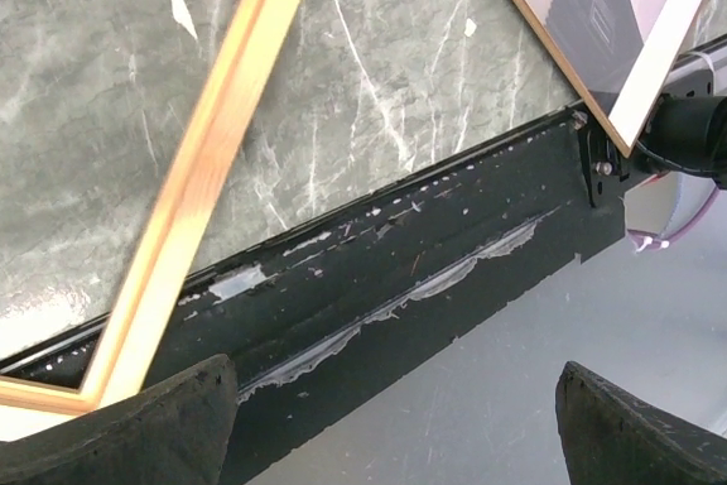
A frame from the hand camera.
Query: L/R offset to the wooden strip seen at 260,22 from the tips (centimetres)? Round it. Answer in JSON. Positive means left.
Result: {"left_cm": 7}
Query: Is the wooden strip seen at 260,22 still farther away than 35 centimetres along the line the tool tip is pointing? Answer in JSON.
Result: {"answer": false}
